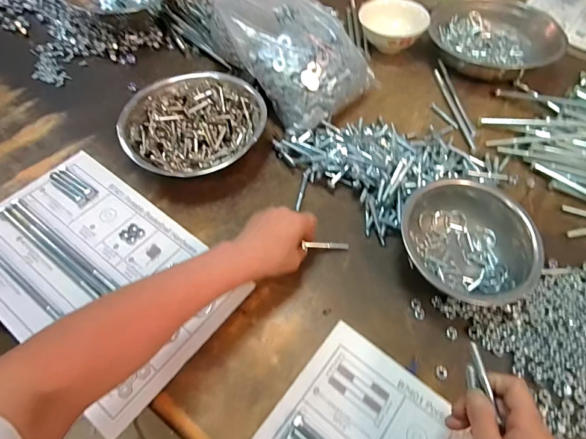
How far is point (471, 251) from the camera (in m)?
0.443
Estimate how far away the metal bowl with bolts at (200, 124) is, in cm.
57.7
